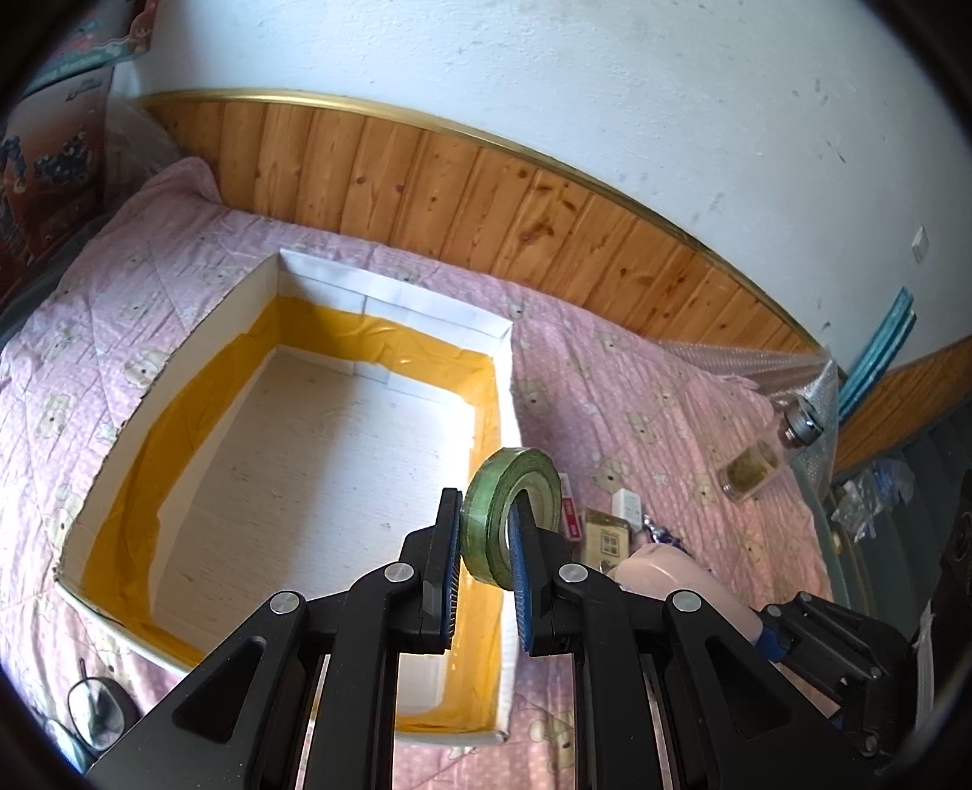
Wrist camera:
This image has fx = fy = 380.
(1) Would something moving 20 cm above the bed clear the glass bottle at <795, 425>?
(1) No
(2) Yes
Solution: (2) Yes
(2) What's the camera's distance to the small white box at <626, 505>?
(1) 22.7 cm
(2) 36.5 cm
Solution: (2) 36.5 cm
